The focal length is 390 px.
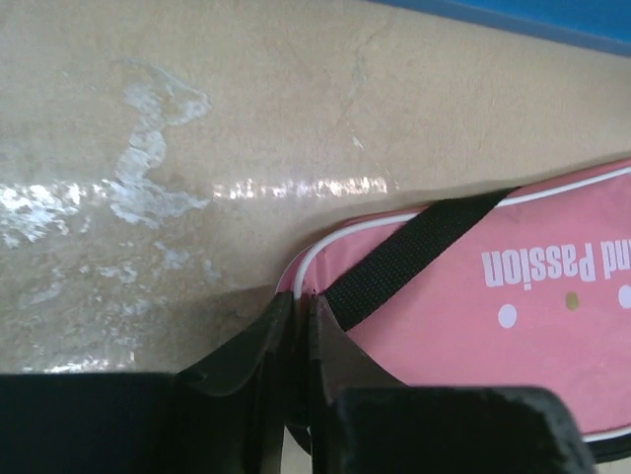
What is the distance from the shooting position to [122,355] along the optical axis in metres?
0.142

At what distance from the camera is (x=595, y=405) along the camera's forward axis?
7.59 inches

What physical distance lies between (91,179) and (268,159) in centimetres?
6.4

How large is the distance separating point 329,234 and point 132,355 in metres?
0.089

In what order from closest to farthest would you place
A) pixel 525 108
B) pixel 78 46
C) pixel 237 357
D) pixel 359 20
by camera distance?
pixel 237 357
pixel 78 46
pixel 359 20
pixel 525 108

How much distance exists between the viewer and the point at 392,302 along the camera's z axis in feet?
0.536

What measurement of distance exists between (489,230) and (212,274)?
125 millimetres

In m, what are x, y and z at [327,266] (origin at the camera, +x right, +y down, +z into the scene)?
(0.002, 0.010, 0.156)

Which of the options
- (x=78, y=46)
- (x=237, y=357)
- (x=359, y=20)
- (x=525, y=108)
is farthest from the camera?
(x=525, y=108)

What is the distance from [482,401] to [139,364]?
5.59 inches

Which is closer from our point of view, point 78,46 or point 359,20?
point 78,46

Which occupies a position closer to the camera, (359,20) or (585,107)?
(359,20)

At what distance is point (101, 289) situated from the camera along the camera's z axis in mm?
138

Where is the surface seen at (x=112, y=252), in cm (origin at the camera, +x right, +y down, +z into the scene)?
(-7.6, 0.4, 13.8)

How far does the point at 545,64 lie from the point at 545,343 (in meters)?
0.144

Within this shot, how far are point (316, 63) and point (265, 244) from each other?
0.254ft

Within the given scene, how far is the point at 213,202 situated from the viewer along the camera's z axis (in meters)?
0.149

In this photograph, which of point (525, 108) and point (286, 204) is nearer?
point (286, 204)

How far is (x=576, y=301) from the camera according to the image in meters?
0.189

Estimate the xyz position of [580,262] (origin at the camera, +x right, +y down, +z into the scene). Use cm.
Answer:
(12.9, 1.1, 18.9)

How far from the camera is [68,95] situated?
13.0cm

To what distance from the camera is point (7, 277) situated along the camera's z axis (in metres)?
0.128

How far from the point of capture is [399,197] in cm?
17.7
